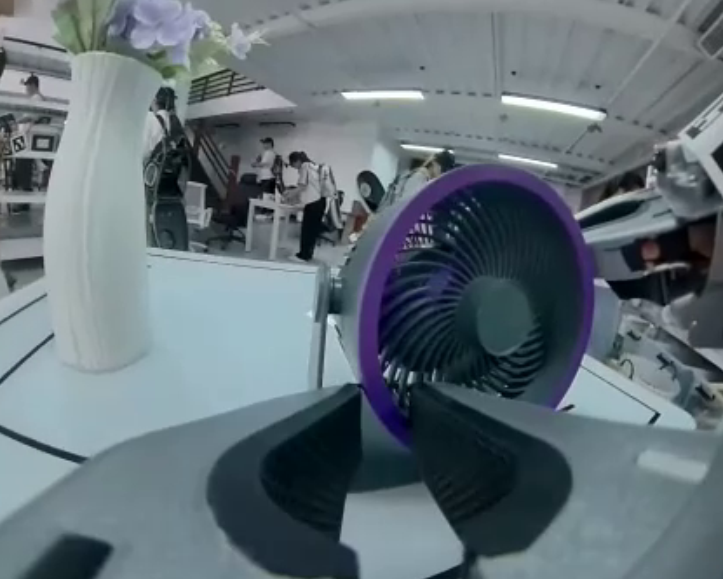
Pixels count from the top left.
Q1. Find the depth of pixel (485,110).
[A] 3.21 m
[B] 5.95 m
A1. [A] 3.21 m

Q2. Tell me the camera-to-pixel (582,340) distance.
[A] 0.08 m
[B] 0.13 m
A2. [B] 0.13 m

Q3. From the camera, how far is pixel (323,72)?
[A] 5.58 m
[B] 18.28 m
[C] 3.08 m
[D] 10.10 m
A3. [C] 3.08 m

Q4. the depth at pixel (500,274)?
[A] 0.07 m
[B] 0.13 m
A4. [B] 0.13 m

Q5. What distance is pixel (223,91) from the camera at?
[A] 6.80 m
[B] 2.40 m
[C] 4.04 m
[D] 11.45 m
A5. [C] 4.04 m

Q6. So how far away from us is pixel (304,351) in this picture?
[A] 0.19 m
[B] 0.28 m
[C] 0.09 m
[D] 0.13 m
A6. [B] 0.28 m

